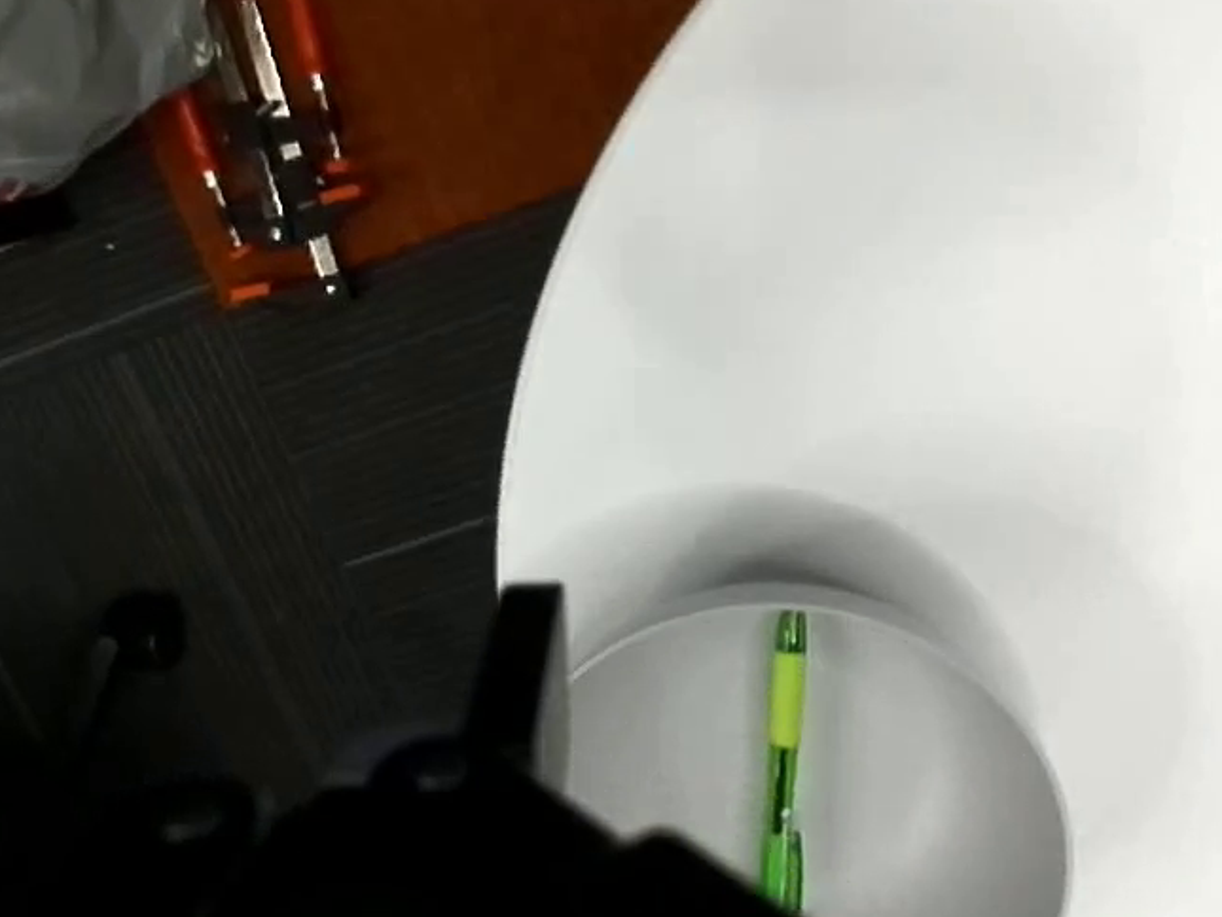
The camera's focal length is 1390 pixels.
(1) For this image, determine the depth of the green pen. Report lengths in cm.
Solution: 46.9
